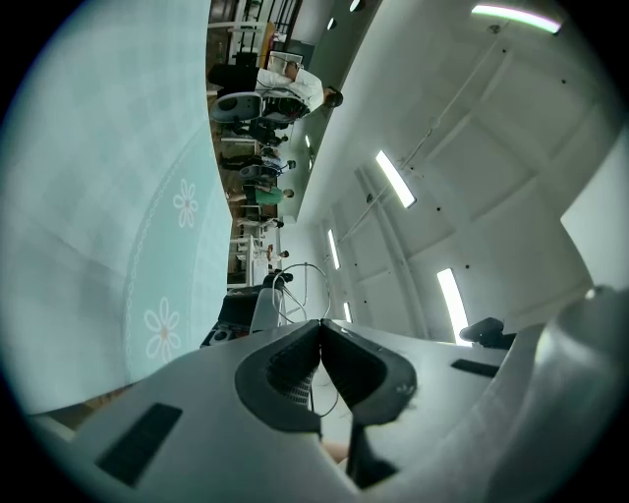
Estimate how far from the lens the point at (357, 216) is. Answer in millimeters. 4199
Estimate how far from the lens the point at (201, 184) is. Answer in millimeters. 464
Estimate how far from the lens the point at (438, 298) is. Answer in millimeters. 2161
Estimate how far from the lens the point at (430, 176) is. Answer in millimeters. 2260
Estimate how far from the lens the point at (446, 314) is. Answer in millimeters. 1985
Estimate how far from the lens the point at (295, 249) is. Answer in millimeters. 5105
